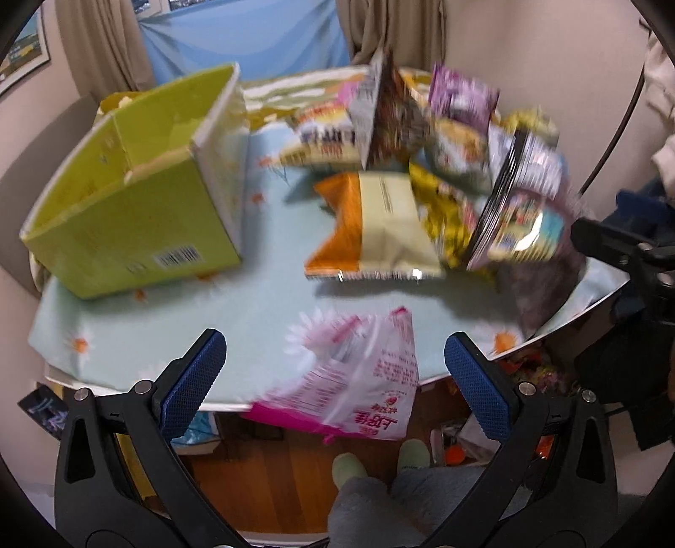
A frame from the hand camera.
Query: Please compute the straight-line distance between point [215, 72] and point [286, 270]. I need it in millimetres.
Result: 350 mm
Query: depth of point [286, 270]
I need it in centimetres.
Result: 21.7 cm
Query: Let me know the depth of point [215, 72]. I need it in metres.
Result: 0.292 m
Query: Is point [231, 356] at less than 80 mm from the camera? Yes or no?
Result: no
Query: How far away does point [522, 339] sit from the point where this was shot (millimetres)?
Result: 172 mm
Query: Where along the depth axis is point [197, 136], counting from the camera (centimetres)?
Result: 13.4 cm
